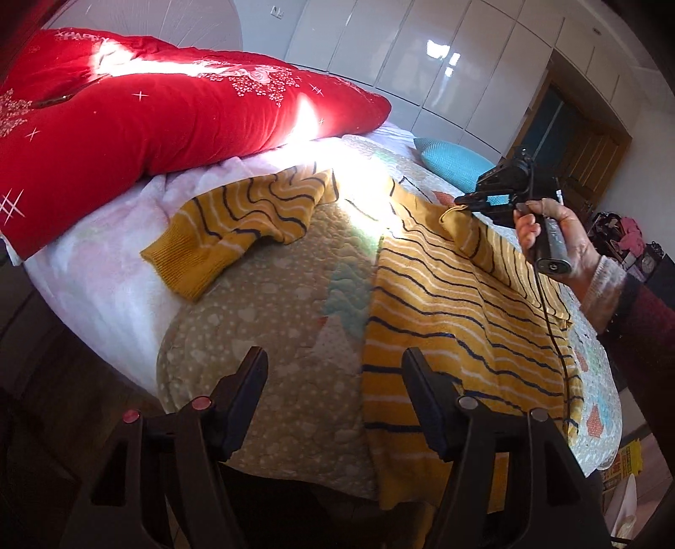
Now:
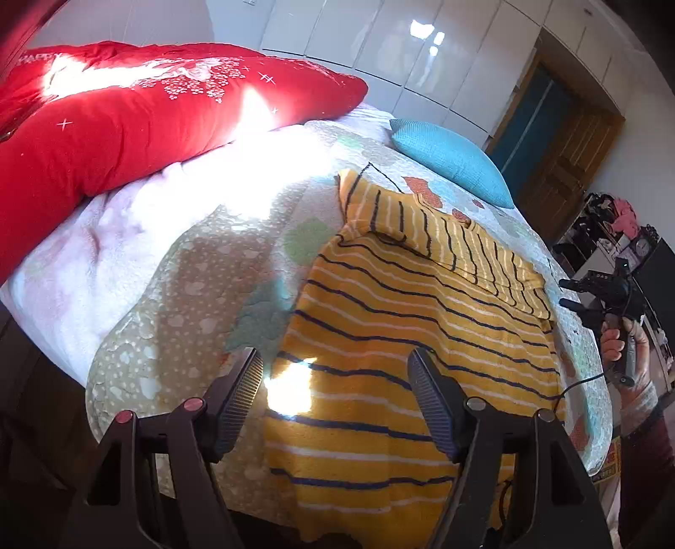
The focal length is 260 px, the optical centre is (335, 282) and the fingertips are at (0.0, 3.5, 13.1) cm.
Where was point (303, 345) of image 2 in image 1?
[388, 313]
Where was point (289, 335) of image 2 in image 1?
[376, 305]
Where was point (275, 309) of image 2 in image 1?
[358, 286]
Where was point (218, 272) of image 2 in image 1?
[302, 251]
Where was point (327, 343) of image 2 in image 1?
[404, 314]
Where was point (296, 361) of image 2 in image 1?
[386, 325]
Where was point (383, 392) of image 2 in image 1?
[456, 351]
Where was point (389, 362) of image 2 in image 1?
[455, 331]
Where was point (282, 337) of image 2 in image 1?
[369, 307]
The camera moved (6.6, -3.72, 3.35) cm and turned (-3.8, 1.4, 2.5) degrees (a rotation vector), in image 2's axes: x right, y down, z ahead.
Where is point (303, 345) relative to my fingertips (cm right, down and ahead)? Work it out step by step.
Same point in image 1: (388, 313)
Lens distortion: small
Without the rotation = (388, 313) rotated by (3.8, -1.4, -2.5) degrees = (382, 293)
Shift in x = 382 - 303 = 79 px
Pixels from centre = 382 - 335 = 47 px
Depth = (focal length * move right - pixels from centre * move ahead) / shift = (260 * 6.6 - 47 * 3.35) / 79 = (1716 - 157.45) / 79 = 1558.55 / 79 = 19.7 cm
Right of the camera = (x - centre x) * depth / focal length = (303 - 335) * 19.7 / 260 = -2.4 cm
Down from the camera = (y - centre y) * depth / focal length = (345 - 282) * 19.7 / 260 = 4.8 cm
From the fingertips = (right, down, depth) - fingertips = (-2.4, 4.8, 19.7) - (0.0, 3.5, 13.1) = (-2.4, 1.3, 6.6) cm
Between the fingers? no
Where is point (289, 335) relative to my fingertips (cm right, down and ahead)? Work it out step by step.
Same point in image 1: (376, 305)
Lens distortion: small
Without the rotation = (376, 305) rotated by (3.8, -1.4, -2.5) degrees = (370, 286)
Shift in x = 370 - 289 = 81 px
Pixels from centre = 370 - 335 = 35 px
Depth = (focal length * move right - pixels from centre * move ahead) / shift = (260 * 6.6 - 35 * 3.35) / 81 = (1716 - 117.25) / 81 = 1598.75 / 81 = 19.7 cm
Right of the camera = (x - centre x) * depth / focal length = (289 - 335) * 19.7 / 260 = -3.5 cm
Down from the camera = (y - centre y) * depth / focal length = (335 - 282) * 19.7 / 260 = 4.0 cm
From the fingertips = (right, down, depth) - fingertips = (-3.5, 4.0, 19.7) - (0.0, 3.5, 13.1) = (-3.5, 0.5, 6.6) cm
Between the fingers? no
